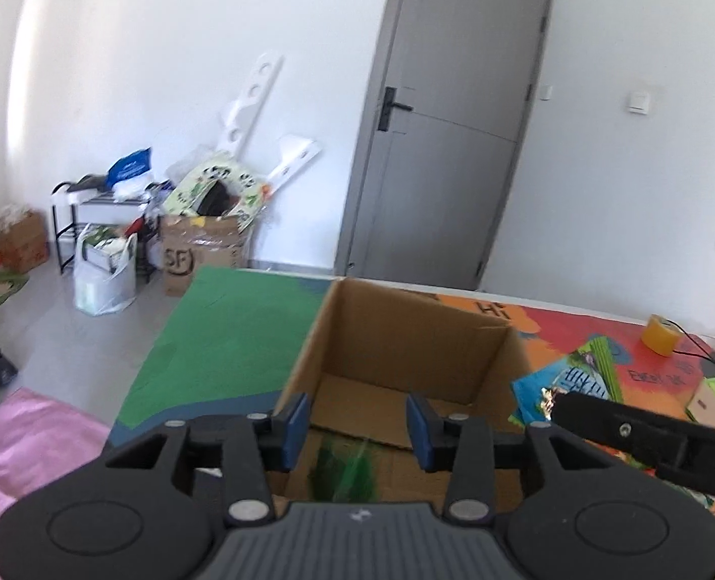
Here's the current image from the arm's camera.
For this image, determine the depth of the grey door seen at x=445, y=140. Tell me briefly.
Roughly 1.80 m.

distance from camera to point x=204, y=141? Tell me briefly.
Point x=204, y=141 sits about 1.66 m away.

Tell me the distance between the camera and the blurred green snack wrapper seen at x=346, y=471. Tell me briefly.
0.25 m, roughly.

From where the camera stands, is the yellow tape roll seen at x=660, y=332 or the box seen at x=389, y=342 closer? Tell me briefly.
That's the box.

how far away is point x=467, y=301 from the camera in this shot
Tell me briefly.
The camera is 0.56 m from point x=467, y=301.

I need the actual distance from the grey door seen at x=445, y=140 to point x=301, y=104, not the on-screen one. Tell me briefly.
Roughly 0.75 m.

